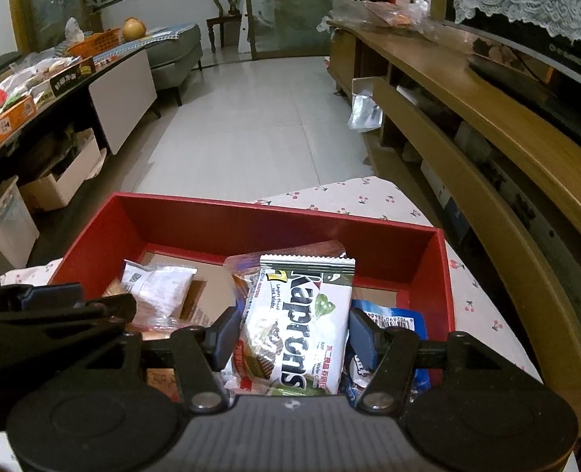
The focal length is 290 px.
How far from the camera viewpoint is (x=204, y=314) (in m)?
0.23

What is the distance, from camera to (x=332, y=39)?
1.04m

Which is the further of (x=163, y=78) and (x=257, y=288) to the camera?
(x=163, y=78)

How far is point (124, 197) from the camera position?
239 millimetres

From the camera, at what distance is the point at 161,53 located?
3.668 ft

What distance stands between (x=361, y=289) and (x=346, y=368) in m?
0.11

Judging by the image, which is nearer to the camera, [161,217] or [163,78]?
[161,217]

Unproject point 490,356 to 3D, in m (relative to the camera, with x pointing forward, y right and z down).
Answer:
(0.065, 0.058, 0.034)

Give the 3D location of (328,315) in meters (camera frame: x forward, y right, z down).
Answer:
(0.138, 0.019, 0.038)

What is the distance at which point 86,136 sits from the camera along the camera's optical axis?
27.12 inches

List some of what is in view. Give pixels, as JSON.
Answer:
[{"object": "blue-and-white packet", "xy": [399, 323]}]

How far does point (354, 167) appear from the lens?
0.88 metres

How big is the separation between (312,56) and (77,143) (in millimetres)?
2035

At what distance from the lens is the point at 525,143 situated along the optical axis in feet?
0.66

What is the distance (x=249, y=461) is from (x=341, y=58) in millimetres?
1284

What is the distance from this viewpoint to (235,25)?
2467mm

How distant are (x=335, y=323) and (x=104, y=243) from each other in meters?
0.22

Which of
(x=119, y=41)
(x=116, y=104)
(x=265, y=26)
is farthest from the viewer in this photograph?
(x=265, y=26)
